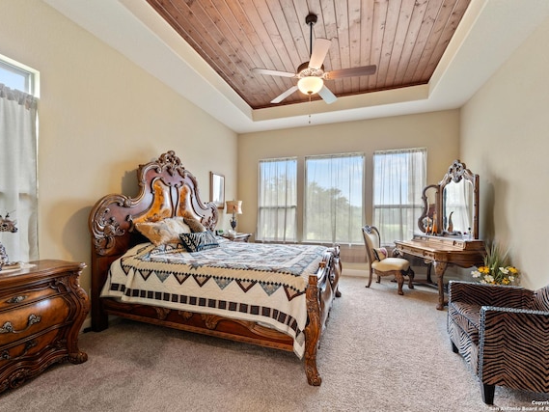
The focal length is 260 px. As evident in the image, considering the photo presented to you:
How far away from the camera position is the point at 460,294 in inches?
95.5

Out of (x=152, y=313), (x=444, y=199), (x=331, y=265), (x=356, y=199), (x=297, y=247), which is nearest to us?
(x=152, y=313)

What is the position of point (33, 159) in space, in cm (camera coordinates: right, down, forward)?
(-217, -42, 225)

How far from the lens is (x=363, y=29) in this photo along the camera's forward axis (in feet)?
10.3

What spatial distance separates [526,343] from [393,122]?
169 inches

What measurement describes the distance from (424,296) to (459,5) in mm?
3669

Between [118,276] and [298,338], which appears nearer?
[298,338]

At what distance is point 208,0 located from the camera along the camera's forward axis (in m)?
2.65

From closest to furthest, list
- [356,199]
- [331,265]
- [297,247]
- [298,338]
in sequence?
[298,338], [331,265], [297,247], [356,199]

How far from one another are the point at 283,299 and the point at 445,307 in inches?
106

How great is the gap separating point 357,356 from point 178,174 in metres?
3.21

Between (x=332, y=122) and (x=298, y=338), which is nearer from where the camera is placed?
(x=298, y=338)

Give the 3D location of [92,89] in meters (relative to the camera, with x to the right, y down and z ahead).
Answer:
(-2.01, -1.28, 2.79)

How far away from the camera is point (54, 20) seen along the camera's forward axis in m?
2.42

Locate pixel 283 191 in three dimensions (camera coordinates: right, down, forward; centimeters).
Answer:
(18, -32, 579)

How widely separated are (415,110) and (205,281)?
4758 mm

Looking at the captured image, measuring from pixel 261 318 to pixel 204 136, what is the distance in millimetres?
3688

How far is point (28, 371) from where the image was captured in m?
1.77

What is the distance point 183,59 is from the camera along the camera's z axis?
10.7 feet

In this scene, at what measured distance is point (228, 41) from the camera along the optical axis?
10.8 ft

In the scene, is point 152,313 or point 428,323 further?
point 428,323

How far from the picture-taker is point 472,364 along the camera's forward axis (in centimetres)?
201

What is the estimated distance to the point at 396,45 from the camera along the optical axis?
3.49 m
